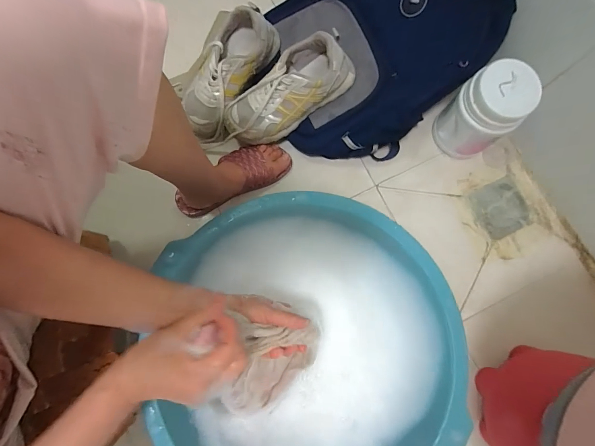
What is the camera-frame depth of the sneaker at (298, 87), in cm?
55.9
